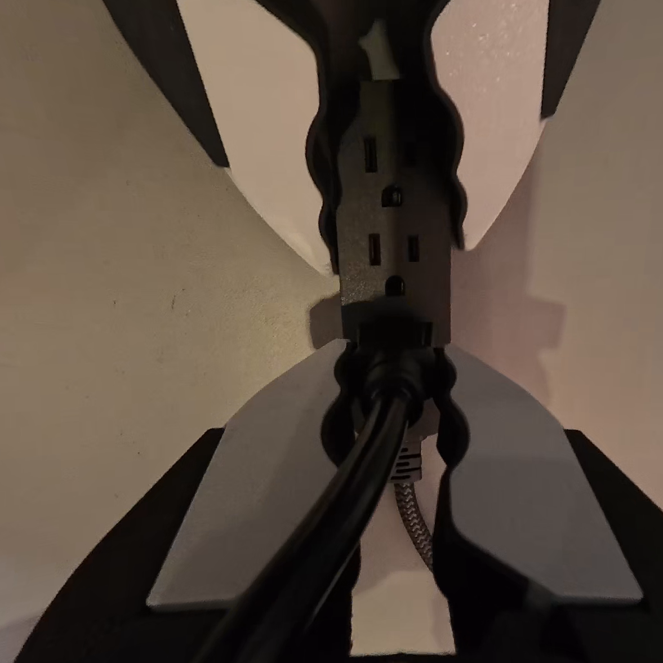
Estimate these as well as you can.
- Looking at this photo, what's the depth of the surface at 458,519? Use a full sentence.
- The camera sees the surface at 458,519 at a depth of 2.7in.
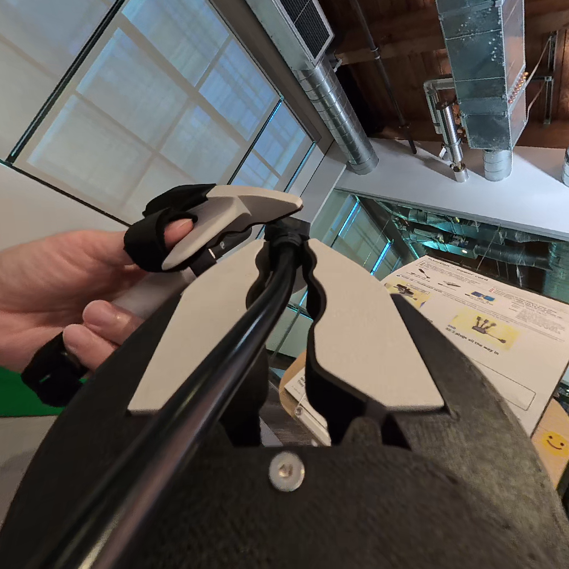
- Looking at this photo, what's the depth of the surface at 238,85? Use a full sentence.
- The camera sees the surface at 238,85 at a depth of 113.6in.
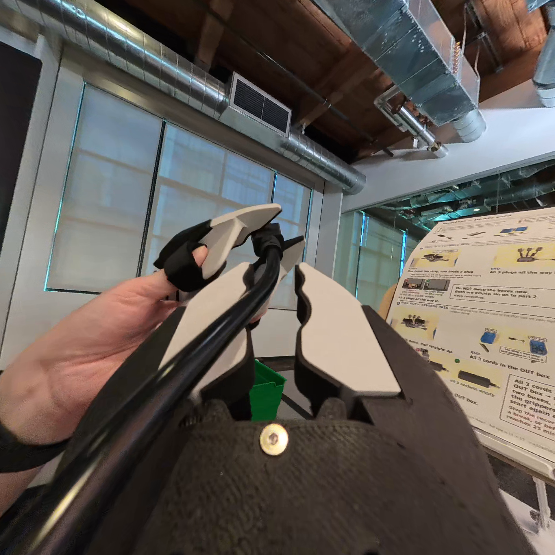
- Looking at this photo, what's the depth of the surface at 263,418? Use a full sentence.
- The camera sees the surface at 263,418 at a depth of 18.3in.
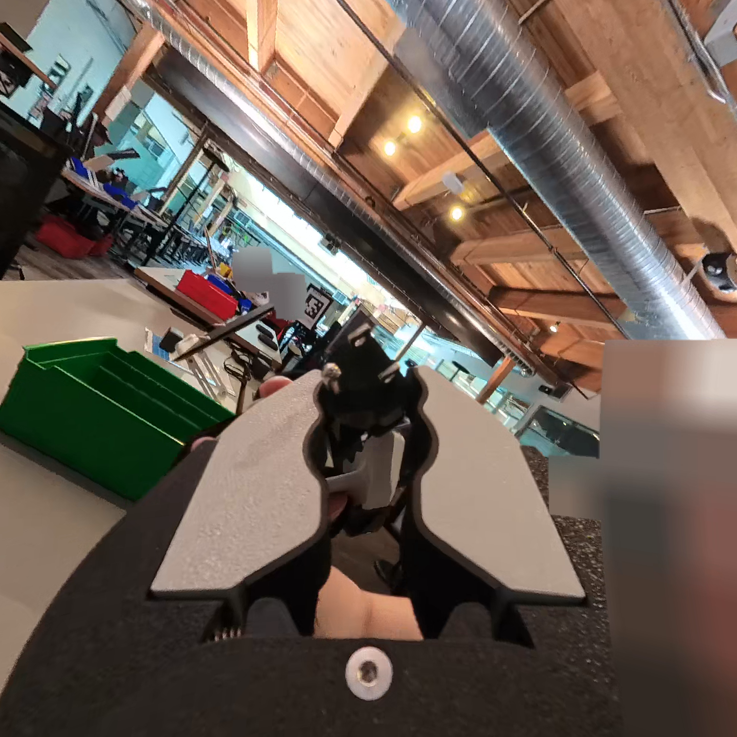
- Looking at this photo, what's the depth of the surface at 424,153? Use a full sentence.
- The camera sees the surface at 424,153 at a depth of 199.5in.
